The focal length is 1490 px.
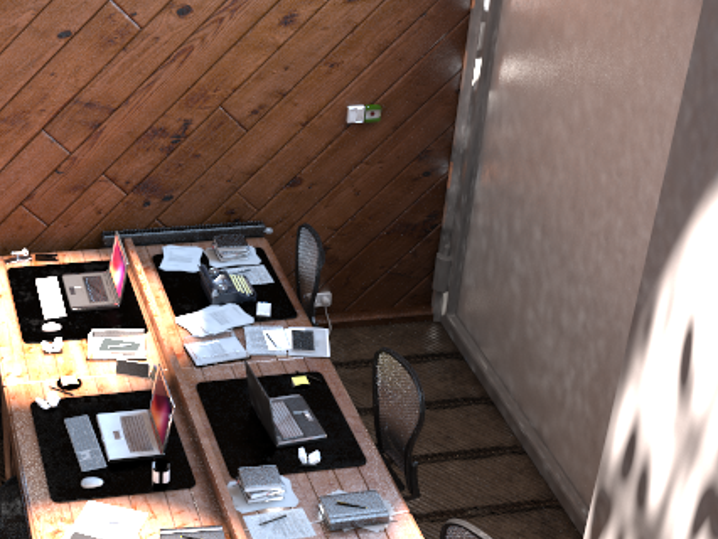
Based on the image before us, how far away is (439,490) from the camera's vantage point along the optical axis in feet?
27.3

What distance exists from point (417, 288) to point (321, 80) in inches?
66.0

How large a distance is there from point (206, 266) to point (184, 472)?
202 cm

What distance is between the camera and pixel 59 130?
8.57 m

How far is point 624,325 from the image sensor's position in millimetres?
7614

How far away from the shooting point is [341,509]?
6.82 meters

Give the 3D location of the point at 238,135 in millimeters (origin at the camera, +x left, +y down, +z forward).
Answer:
(719, -792, 8928)

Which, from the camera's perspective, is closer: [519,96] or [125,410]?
[125,410]

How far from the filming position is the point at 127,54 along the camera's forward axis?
8.47 meters

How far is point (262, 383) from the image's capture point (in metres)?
7.77

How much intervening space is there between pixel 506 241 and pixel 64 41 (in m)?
2.81

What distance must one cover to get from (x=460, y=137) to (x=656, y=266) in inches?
115

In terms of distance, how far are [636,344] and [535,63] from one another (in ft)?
7.25

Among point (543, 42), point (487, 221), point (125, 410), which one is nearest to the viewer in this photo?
point (125, 410)

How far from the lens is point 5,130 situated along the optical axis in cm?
847

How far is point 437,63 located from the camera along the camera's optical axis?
29.9 ft

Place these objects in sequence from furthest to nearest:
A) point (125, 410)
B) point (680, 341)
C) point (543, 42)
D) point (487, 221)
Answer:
point (487, 221), point (543, 42), point (125, 410), point (680, 341)

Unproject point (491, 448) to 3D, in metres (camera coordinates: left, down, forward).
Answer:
(-0.77, 1.05, 8.74)

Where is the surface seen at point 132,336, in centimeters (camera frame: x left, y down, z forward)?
(123, 36, 807)

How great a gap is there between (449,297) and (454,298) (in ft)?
0.12

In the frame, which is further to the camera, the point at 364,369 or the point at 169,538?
the point at 364,369

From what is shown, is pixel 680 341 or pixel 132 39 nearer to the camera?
pixel 680 341

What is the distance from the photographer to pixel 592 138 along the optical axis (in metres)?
7.83
